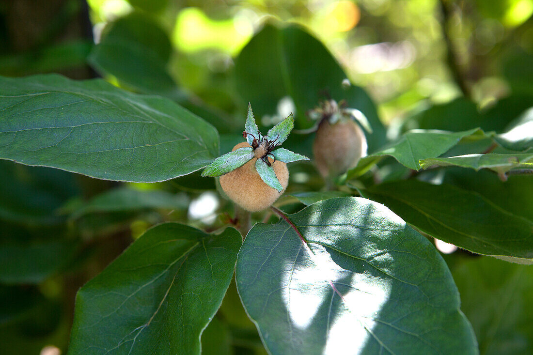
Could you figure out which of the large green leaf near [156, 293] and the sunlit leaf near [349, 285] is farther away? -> large green leaf
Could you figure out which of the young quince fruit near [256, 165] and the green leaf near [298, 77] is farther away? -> green leaf
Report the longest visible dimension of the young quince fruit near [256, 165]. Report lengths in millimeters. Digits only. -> 26
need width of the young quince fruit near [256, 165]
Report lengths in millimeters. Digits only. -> 16
